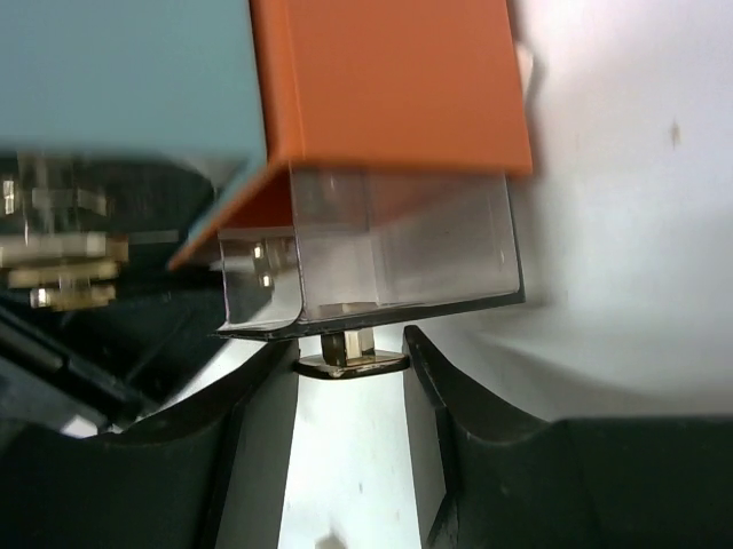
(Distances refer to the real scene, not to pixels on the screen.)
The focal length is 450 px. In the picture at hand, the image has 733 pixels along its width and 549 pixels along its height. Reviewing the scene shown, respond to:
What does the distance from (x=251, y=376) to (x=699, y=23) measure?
116 millimetres

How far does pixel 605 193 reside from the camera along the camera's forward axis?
0.108 m

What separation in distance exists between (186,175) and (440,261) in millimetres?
62

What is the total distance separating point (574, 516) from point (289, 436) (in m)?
0.099

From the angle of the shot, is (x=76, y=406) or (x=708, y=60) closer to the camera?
(x=708, y=60)

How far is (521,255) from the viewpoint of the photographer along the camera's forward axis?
5.14 inches

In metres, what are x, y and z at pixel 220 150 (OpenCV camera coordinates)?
(-0.026, -0.022, 0.078)

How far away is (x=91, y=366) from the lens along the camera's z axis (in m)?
0.211

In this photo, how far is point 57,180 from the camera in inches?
3.30

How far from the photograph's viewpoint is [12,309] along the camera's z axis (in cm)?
19.4

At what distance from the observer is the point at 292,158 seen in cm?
8.5

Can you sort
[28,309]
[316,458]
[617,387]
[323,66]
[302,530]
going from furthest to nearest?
[302,530] → [316,458] → [28,309] → [617,387] → [323,66]

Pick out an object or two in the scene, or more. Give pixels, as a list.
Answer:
- clear drawer (402, 251)

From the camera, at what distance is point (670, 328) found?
0.098m

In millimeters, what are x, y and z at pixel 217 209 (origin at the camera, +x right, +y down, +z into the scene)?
(-41, -18, 121)

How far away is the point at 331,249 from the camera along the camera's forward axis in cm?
10.1

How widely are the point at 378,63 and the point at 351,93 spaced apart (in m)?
0.011

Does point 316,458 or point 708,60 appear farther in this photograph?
point 316,458
